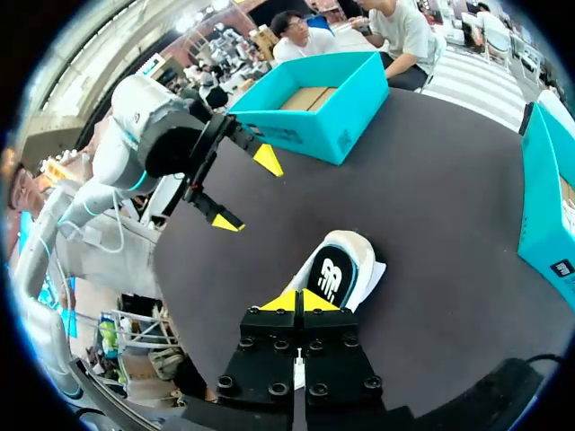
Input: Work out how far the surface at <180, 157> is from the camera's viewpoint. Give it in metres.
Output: Around 0.177 m.
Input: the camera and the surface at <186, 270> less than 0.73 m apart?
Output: Yes.
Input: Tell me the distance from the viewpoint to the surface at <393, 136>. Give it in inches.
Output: That's 13.8 in.
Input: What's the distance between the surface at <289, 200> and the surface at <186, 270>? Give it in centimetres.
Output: About 39.5 cm, straight-line.
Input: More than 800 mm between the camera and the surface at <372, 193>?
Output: No.
